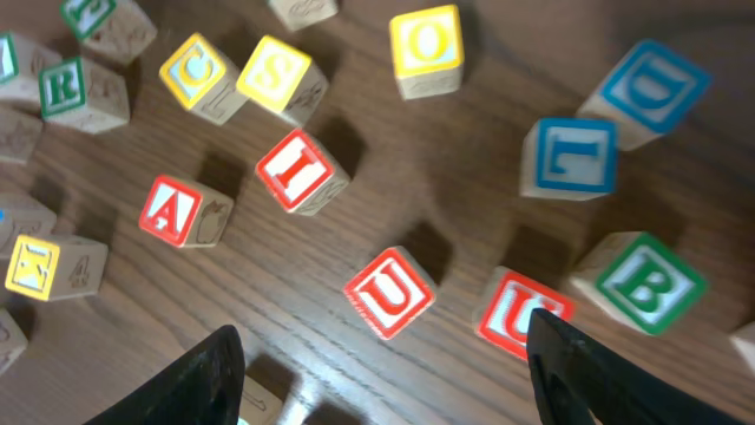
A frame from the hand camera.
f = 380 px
In the camera view, does sliding the yellow cube seen at (426, 30) away from the yellow-topped cube seen at (197, 72) mean moving it left or right?
A: left B: right
Answer: B: right
With x set to the yellow cube seen at (426, 30)'s center column, would img[:, x:] contain the yellow-topped cube seen at (197, 72)'s center?
A: no B: yes
Answer: A: no
